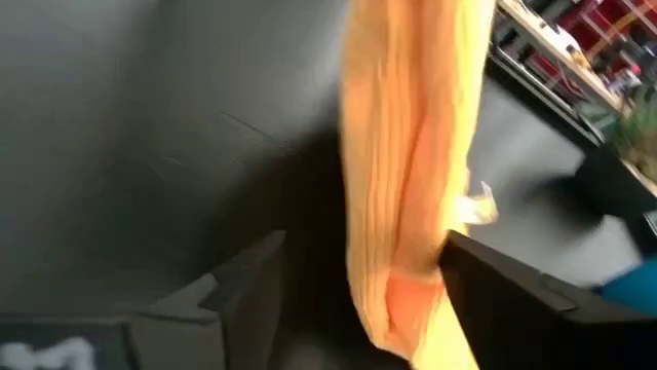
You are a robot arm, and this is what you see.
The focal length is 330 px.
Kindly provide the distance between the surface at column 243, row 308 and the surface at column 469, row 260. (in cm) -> ~5.6 centimetres
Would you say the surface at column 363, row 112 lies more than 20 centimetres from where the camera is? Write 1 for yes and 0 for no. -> 0
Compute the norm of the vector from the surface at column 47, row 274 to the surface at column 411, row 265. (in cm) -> ~11.3 centimetres
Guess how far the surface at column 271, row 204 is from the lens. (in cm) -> ~16.0 centimetres
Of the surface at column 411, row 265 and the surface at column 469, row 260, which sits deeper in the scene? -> the surface at column 411, row 265
